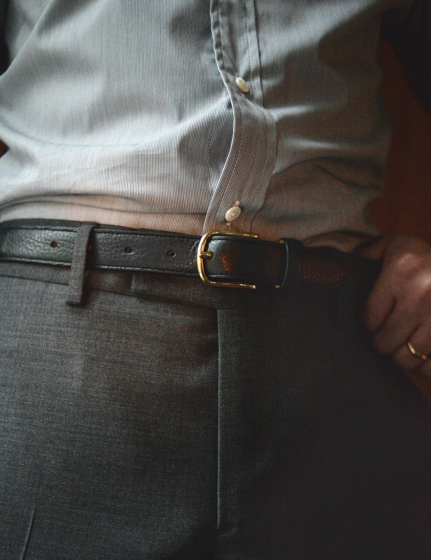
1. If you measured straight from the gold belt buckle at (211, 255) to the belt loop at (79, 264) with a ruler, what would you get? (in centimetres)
8.6 centimeters
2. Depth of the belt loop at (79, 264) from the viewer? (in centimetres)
34.6 centimeters
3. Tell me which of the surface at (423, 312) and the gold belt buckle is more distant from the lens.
The surface at (423, 312)
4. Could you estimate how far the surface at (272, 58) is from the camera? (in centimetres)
35.9 centimeters
